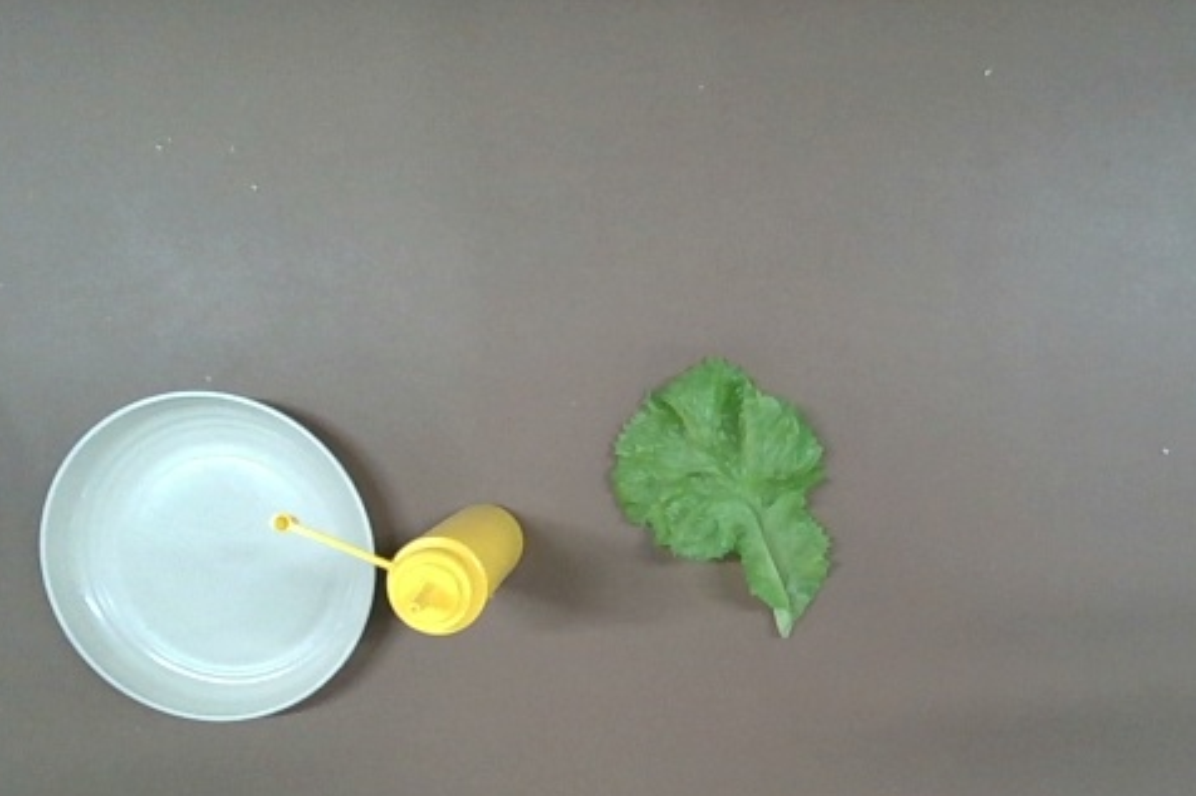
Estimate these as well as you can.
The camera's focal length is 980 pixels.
Prompt: narrower than 0.2 meters, the lettuce leaf? True or false?
Response: True

Prompt: How far does the lettuce leaf lie from the point of view of this shot? I need it in m.
Response: Approx. 0.574 meters

